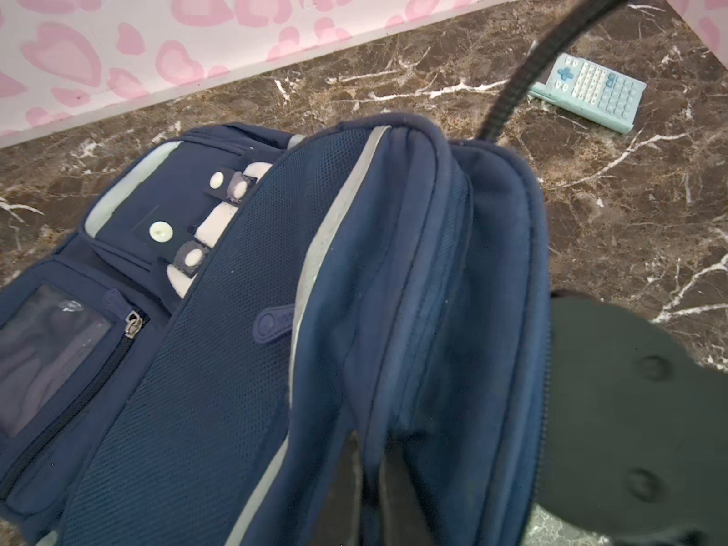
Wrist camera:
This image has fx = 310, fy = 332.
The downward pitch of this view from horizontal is 72 degrees.
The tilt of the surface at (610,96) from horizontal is 0 degrees.
